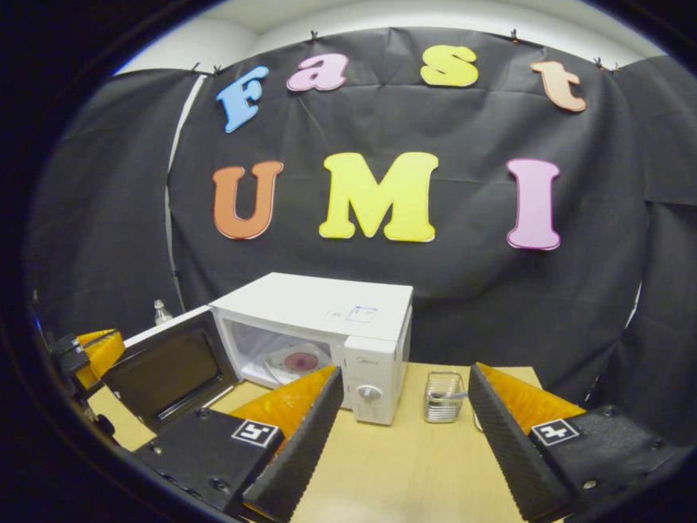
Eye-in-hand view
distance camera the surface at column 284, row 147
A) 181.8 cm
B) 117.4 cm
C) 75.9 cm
C) 75.9 cm
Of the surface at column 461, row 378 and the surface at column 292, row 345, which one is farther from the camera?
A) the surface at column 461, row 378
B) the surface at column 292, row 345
B) the surface at column 292, row 345
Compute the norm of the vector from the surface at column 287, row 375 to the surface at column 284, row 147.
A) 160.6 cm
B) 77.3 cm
B) 77.3 cm
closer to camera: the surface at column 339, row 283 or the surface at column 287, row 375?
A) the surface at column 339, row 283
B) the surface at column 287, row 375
B) the surface at column 287, row 375
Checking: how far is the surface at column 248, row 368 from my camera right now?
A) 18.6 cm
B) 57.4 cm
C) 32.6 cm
B) 57.4 cm
